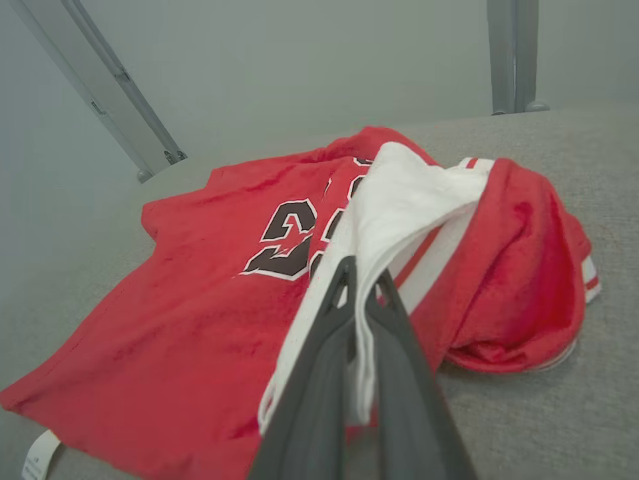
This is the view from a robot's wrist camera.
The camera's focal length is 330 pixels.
Query: Let me know the depth of pixel <589, 431>.
a) 0.21 m
b) 0.11 m
Result: b)
Query: Is pixel <125, 123> more remote from the camera than pixel <174, 442>?
a) No
b) Yes
Result: b)
Query: Estimate how far pixel <608, 185> lies from pixel <589, 431> in the physical scene.
a) 0.10 m
b) 0.15 m
Result: b)
Query: How far does the camera sit from pixel <255, 247>?
a) 0.26 m
b) 0.51 m
Result: a)
Query: Identify the one closer to the camera: pixel <608, 185> or pixel <86, 403>.
a) pixel <608, 185>
b) pixel <86, 403>
Result: a)
